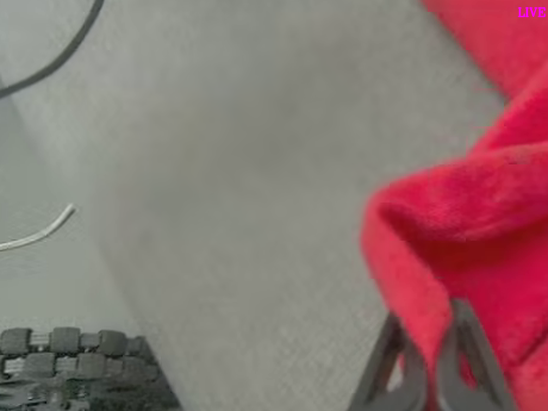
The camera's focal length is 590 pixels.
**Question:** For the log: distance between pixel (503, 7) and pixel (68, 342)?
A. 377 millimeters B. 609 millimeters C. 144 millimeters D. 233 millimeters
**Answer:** A

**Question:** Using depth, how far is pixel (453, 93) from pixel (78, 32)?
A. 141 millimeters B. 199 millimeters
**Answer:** B

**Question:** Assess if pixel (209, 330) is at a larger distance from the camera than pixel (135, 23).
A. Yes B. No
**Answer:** B

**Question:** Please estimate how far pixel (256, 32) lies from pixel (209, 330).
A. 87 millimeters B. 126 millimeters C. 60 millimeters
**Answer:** B

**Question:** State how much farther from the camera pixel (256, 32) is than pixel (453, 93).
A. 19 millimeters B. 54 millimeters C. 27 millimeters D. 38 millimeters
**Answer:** B

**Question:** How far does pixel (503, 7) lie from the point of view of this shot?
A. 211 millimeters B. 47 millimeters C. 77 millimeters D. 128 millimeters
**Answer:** A

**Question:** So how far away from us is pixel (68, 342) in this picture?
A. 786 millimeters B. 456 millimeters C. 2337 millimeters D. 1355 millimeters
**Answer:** B

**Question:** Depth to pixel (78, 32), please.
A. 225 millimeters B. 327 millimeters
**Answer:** B

